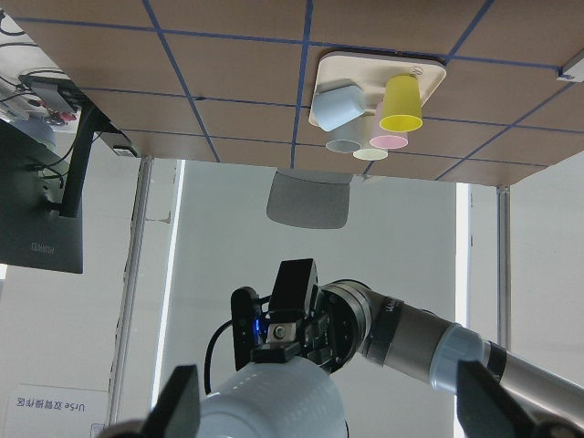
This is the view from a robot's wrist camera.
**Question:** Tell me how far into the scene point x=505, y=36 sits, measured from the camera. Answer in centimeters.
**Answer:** 63.6 centimeters

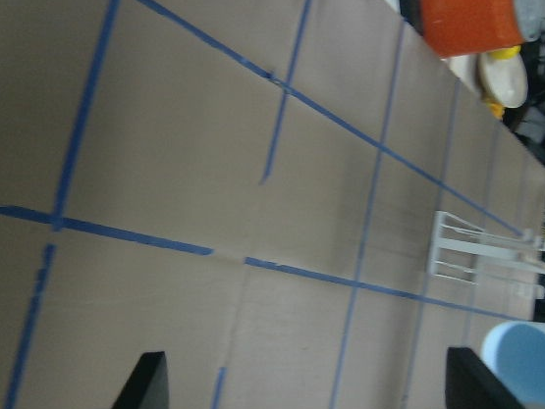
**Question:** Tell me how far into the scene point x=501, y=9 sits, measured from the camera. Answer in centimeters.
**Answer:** 74.1 centimeters

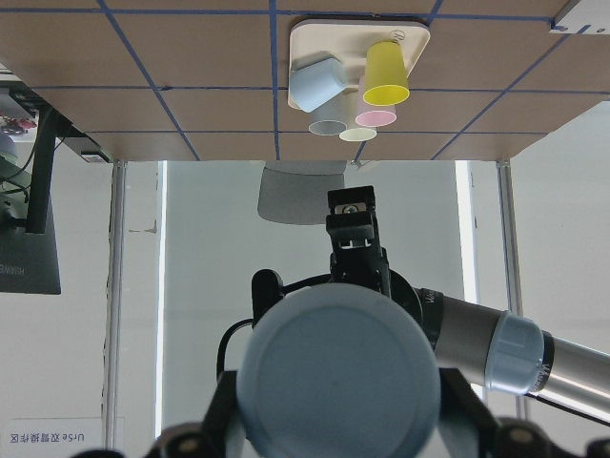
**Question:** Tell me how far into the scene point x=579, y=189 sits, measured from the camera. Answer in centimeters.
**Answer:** 256.4 centimeters

